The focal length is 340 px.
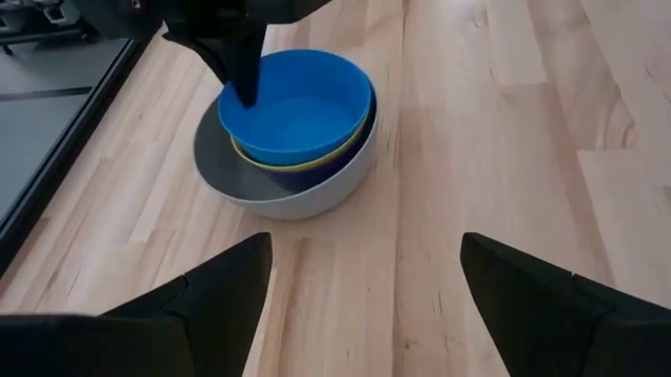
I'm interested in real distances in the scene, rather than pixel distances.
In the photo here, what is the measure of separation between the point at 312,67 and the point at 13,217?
355 millimetres

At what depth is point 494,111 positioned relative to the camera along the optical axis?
1.014 ft

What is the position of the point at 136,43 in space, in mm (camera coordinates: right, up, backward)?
(-302, 223, -504)

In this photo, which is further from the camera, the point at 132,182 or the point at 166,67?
the point at 166,67

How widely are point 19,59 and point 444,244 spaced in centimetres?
365.1

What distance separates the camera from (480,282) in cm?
9.4

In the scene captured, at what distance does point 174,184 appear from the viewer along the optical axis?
34.9 cm

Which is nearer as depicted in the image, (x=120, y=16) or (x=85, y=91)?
(x=120, y=16)

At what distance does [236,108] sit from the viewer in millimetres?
285

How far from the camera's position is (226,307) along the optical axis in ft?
0.243

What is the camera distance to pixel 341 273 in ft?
0.855

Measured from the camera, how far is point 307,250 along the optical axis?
0.277m

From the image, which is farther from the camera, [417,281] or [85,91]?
[85,91]

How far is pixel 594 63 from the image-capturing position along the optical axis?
31.3 cm

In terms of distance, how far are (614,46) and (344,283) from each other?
0.336m

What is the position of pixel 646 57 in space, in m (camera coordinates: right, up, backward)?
(0.278, 0.122, -0.304)

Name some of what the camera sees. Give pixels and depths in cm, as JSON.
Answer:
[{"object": "yellow bowl", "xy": [305, 164], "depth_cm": 24.1}]

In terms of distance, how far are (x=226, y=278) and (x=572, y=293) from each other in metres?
0.071
